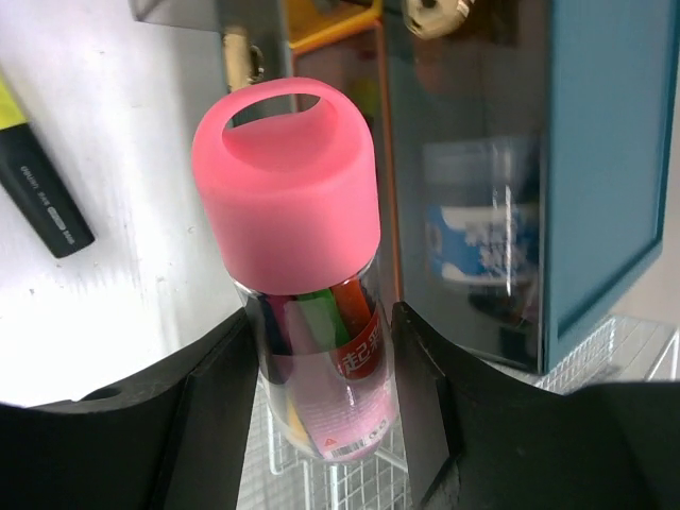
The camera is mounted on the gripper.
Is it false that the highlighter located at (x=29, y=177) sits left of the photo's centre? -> no
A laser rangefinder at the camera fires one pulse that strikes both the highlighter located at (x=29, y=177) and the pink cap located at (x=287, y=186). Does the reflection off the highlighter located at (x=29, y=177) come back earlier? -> no
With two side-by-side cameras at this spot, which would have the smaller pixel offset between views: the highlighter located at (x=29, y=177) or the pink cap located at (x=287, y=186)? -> the highlighter
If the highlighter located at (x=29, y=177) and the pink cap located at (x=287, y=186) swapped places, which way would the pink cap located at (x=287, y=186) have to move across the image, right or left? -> left
